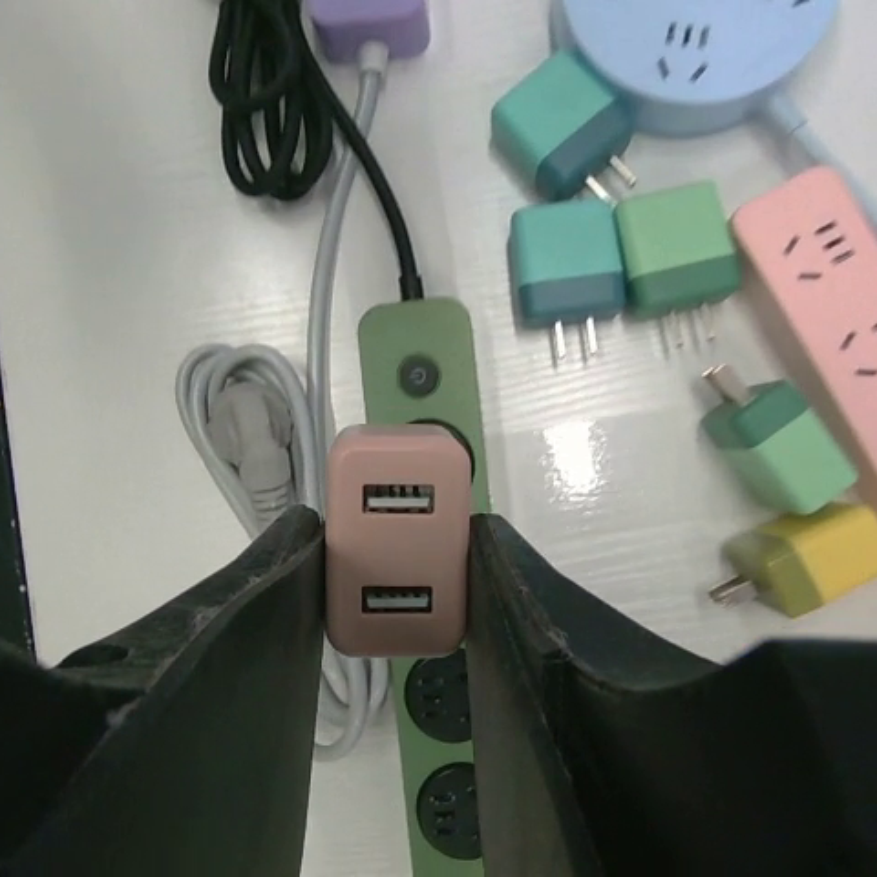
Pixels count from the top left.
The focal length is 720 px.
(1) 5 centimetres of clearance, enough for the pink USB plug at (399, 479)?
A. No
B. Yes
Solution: B
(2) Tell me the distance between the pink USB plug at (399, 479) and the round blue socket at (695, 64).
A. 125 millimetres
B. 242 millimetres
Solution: B
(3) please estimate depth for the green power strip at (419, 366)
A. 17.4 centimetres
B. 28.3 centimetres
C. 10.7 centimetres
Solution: B
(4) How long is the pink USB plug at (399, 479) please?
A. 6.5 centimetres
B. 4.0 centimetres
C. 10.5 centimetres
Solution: B
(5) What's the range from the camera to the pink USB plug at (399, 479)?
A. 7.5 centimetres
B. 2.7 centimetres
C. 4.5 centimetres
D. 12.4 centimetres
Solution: D
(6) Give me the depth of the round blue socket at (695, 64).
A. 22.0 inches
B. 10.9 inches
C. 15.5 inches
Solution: B
